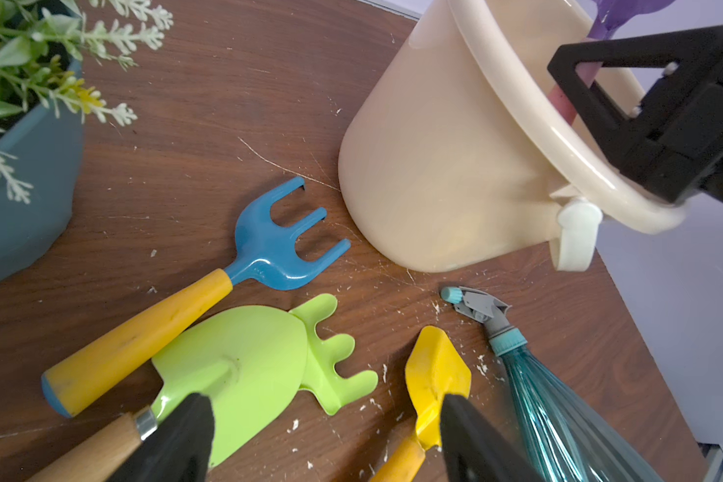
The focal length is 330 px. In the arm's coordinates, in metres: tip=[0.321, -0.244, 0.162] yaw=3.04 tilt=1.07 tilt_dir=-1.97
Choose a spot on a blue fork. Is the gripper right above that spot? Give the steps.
Blue fork: at (84, 376)
Spot straight below the gripper: (210, 408)
Error right in the image: about -0.070 m
Error up in the image: about 0.012 m
Image right, in the arm's axes = (cos(yaw), sin(yaw)) = (cos(3.04), sin(3.04)) = (-0.995, 0.101)
Image up, in the arm's axes = (-sin(yaw), cos(yaw)) = (-0.101, -0.995)
Move = error right * image right + error up * image up = -0.070 * (-0.995, 0.101) + 0.012 * (-0.101, -0.995) = (0.068, -0.019) m
Target = tip + move = (0.321, -0.244) + (0.068, -0.019) = (0.389, -0.263) m
Distance to move = sqrt(0.068^2 + (-0.019)^2) = 0.071 m
Lined up (within 0.02 m)? 0.071 >= 0.02, so no
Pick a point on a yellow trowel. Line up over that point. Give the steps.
Yellow trowel: at (438, 374)
Spot straight below the gripper: (210, 408)
Error right in the image: about 0.164 m
Error up in the image: about 0.022 m
Image right, in the arm's axes = (cos(yaw), sin(yaw)) = (cos(3.04), sin(3.04)) = (-0.995, 0.101)
Image up, in the arm's axes = (-sin(yaw), cos(yaw)) = (-0.101, -0.995)
Move = error right * image right + error up * image up = 0.164 * (-0.995, 0.101) + 0.022 * (-0.101, -0.995) = (-0.165, -0.005) m
Target = tip + move = (0.321, -0.244) + (-0.165, -0.005) = (0.156, -0.249) m
Distance to move = sqrt((-0.165)^2 + (-0.005)^2) = 0.165 m
Lined up already (within 0.02 m)? 0.165 >= 0.02, so no
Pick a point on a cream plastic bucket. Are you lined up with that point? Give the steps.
Cream plastic bucket: at (471, 178)
Spot straight below the gripper: (210, 408)
Error right in the image: about 0.109 m
Error up in the image: about 0.113 m
Image right, in the arm's axes = (cos(yaw), sin(yaw)) = (cos(3.04), sin(3.04)) = (-0.995, 0.101)
Image up, in the arm's axes = (-sin(yaw), cos(yaw)) = (-0.101, -0.995)
Move = error right * image right + error up * image up = 0.109 * (-0.995, 0.101) + 0.113 * (-0.101, -0.995) = (-0.120, -0.101) m
Target = tip + move = (0.321, -0.244) + (-0.120, -0.101) = (0.201, -0.345) m
Distance to move = sqrt((-0.120)^2 + (-0.101)^2) = 0.157 m
Lined up (within 0.02 m)? 0.157 >= 0.02, so no
